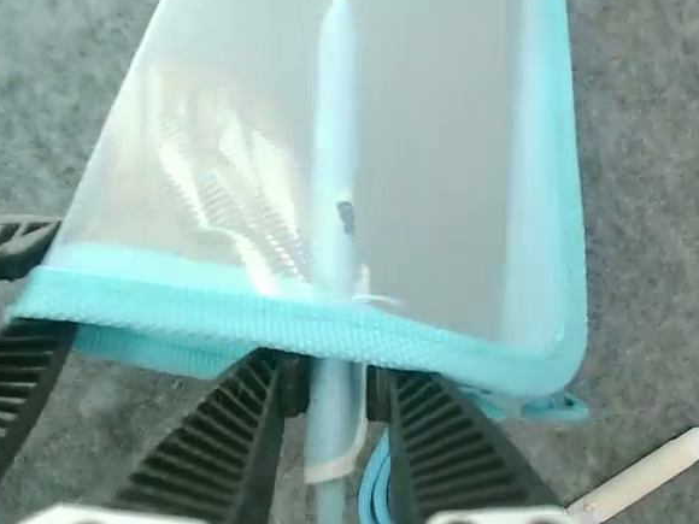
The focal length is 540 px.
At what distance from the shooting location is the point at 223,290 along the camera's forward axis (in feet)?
0.398

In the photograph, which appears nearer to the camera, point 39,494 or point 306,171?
point 306,171

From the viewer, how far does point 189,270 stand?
0.126 m

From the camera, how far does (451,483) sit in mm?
84

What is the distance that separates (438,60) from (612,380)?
6.23 inches

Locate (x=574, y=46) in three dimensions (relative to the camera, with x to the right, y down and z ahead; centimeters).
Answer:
(10.1, -9.7, 24.4)

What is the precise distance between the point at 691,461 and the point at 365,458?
5.73 inches

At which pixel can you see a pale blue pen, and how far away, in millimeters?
(334, 155), 160 millimeters

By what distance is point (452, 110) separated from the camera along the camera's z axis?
0.607 ft

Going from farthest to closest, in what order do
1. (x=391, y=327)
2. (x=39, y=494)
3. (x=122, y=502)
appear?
(x=39, y=494)
(x=391, y=327)
(x=122, y=502)

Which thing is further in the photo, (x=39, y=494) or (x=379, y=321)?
(x=39, y=494)

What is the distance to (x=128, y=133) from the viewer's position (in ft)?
0.503

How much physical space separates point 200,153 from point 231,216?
0.024 m

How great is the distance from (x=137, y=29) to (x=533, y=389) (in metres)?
0.203

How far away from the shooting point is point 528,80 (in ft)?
0.630

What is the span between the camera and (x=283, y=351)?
0.385 ft

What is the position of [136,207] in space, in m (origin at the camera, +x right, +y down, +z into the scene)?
(-0.054, -0.014, 0.141)

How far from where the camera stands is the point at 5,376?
120 millimetres
